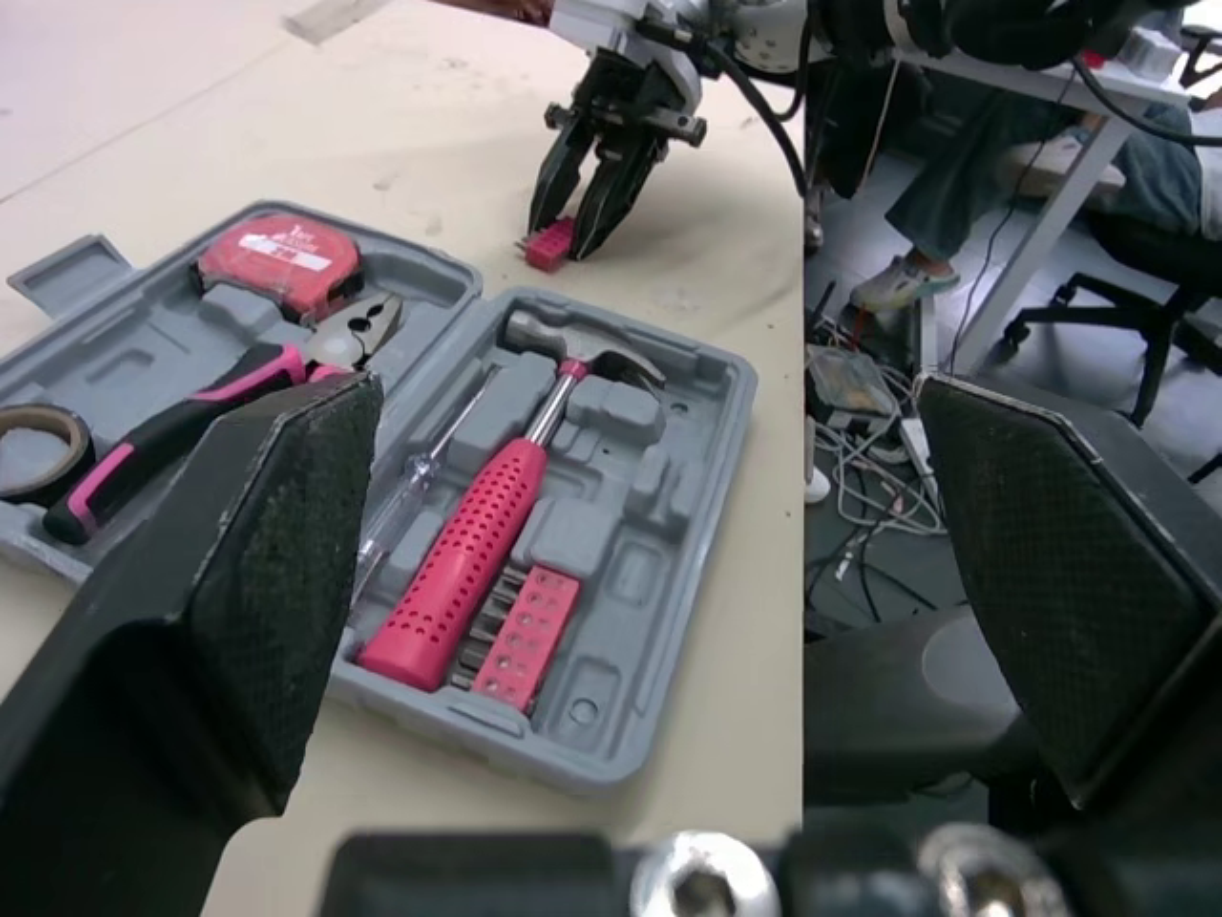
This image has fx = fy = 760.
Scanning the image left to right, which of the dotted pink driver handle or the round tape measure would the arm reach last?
The dotted pink driver handle.
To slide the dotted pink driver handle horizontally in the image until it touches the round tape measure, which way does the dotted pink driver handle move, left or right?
Left.
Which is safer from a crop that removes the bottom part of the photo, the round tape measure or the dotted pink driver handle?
The round tape measure.
